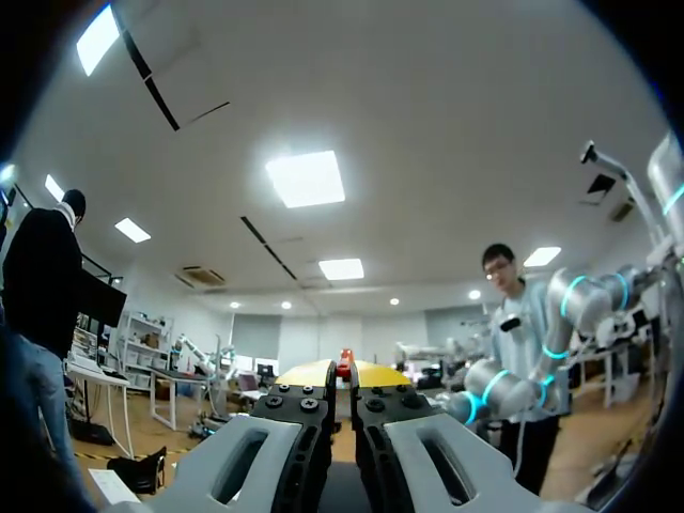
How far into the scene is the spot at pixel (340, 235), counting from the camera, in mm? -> 2702 mm
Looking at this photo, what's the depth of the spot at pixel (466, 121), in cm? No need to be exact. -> 127 cm
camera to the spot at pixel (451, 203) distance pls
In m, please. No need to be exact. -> 2.14 m
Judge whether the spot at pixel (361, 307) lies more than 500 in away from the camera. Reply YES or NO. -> NO
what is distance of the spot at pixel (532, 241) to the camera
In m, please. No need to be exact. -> 2.68 m
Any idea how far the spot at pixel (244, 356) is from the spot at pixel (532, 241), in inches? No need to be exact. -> 253 in
